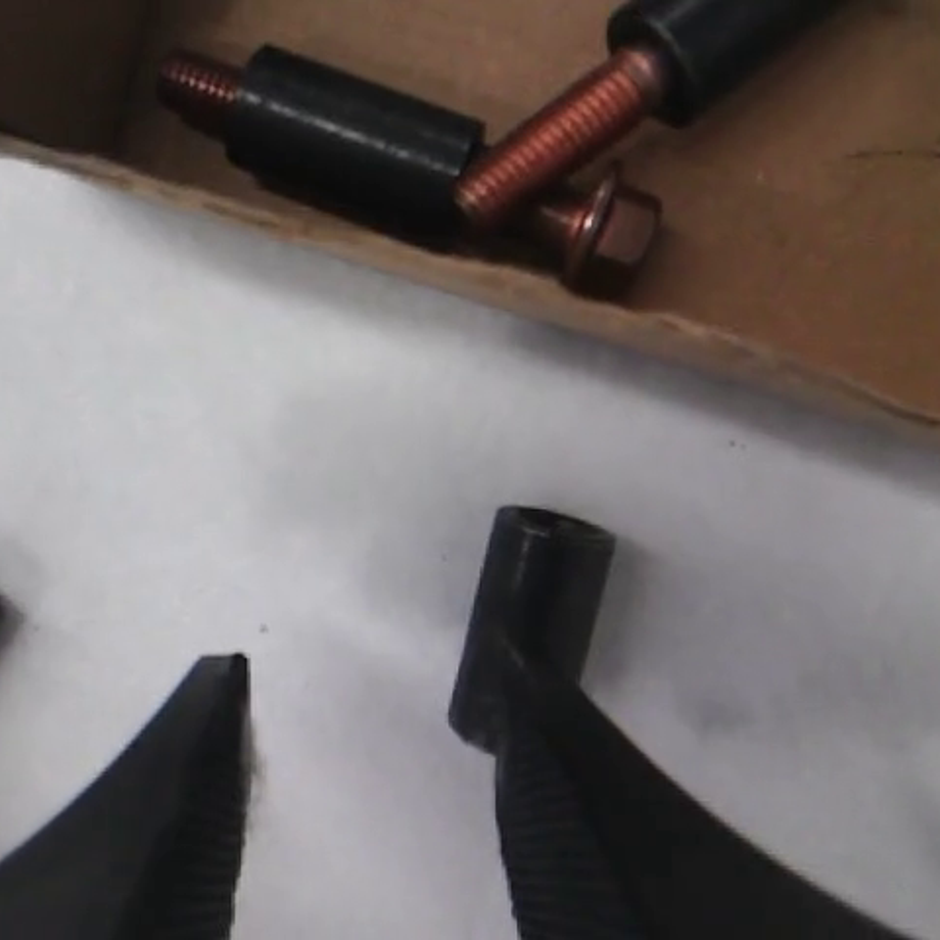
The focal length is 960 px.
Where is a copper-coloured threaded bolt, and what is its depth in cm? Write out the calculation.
Location: (613, 98)
Opposite edges: (463, 209), (661, 65)
Size in pixels = √((661 - 463)² + (209 - 65)²) = 245 px
True size ≈ 3.3 cm
Distance from the camera = focal length · true size / size in pixels = 960 · 3.3 / 245 = 12.9 cm
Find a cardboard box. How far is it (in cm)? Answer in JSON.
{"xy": [817, 273], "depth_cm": 15.2}
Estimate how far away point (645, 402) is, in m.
0.158
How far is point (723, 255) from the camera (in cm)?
15.3
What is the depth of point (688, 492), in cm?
15.9
